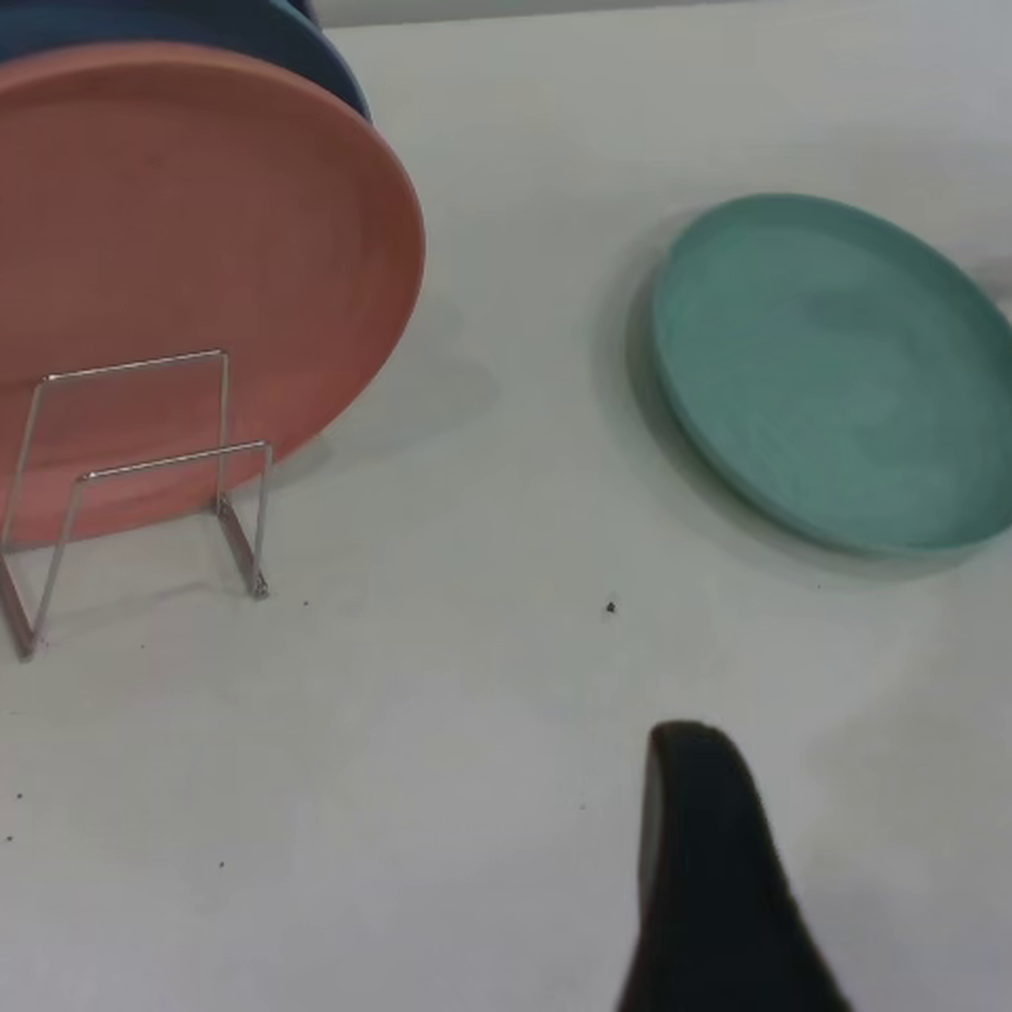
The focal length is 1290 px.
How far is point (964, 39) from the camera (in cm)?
78.6
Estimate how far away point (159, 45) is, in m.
0.327
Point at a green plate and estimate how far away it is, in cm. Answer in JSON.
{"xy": [842, 370], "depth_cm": 60.6}
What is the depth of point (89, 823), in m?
0.418
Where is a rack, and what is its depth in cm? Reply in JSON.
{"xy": [173, 460], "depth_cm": 46.0}
